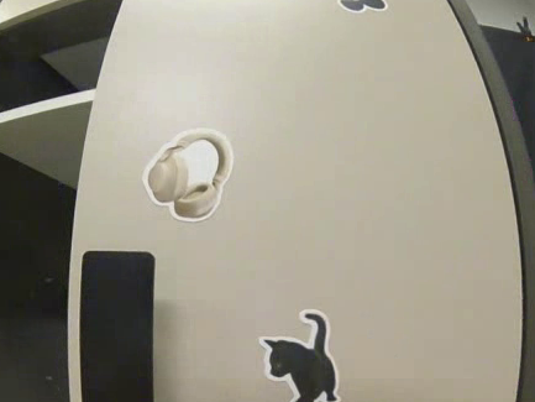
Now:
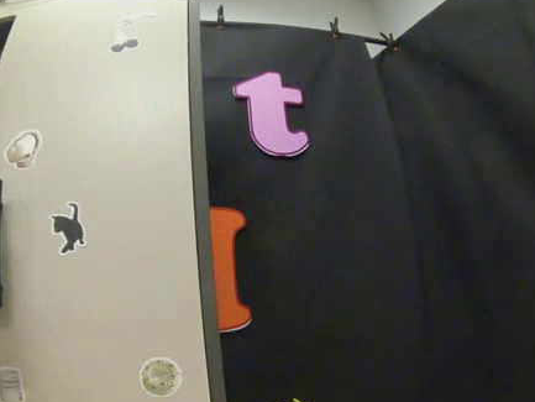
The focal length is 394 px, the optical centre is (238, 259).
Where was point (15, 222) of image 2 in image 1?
[186, 336]
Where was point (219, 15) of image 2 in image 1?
hidden
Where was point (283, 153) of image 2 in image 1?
hidden
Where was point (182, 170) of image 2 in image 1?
[511, 248]
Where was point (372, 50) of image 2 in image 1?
out of view
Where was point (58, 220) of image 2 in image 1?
[280, 342]
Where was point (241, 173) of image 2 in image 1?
hidden
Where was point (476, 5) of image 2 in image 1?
out of view
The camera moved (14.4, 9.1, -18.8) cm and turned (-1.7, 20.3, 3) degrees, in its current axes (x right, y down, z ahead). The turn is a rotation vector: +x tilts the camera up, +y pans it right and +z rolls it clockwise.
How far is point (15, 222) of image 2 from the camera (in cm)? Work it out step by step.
Match in image 1: (186, 336)
Lens distortion: too large to triangulate
Depth by eye: about 37.9 cm
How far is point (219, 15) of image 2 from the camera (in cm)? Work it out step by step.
Match in image 1: hidden, so can't triangulate
Depth by eye: about 100.8 cm
